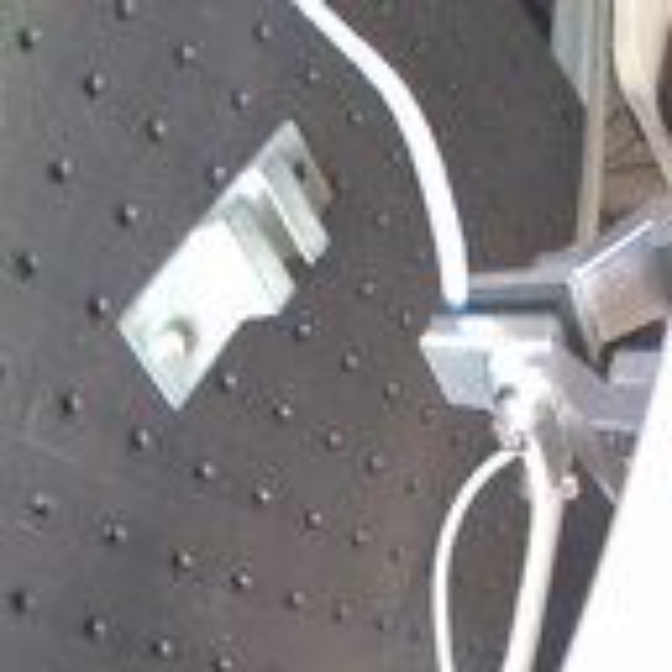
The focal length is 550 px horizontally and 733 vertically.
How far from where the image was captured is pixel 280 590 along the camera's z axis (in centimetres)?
20.3

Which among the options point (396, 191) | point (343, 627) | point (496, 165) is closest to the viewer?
point (343, 627)

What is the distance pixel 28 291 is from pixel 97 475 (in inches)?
1.91

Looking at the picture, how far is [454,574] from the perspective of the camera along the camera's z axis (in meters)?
0.264

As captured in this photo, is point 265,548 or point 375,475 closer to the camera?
point 265,548

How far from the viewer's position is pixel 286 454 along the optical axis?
8.12 inches

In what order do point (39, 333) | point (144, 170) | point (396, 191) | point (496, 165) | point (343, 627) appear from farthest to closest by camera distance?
point (496, 165) → point (396, 191) → point (343, 627) → point (144, 170) → point (39, 333)

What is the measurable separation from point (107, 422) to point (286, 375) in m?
0.069

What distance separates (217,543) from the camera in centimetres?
18.8

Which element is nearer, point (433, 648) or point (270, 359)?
point (270, 359)

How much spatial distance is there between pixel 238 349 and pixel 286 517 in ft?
0.171

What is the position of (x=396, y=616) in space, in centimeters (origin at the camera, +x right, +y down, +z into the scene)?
(3.0, 9.7, 24.0)

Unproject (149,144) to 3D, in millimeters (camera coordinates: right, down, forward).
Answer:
(-62, -49, 176)

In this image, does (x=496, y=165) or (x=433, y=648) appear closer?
(x=433, y=648)

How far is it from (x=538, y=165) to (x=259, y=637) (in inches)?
10.06

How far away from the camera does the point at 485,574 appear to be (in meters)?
0.280

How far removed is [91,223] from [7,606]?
95 millimetres

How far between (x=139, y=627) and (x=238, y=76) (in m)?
0.153

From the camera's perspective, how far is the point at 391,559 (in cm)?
23.8

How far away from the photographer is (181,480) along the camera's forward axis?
7.13 inches

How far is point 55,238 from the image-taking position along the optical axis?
157mm

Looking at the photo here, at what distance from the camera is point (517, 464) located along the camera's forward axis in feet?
0.983

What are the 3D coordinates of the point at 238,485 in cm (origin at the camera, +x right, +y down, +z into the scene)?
(-3.3, 4.1, 19.4)
